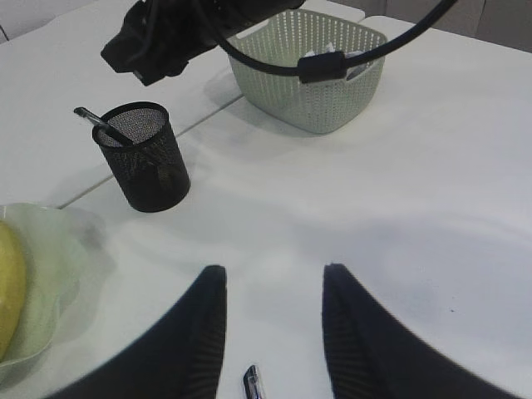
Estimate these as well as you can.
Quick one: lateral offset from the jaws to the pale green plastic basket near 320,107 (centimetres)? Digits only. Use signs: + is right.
6.4
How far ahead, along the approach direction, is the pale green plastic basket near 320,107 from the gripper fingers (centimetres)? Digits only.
42.1
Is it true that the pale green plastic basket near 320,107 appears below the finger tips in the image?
no
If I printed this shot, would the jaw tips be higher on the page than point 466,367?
yes
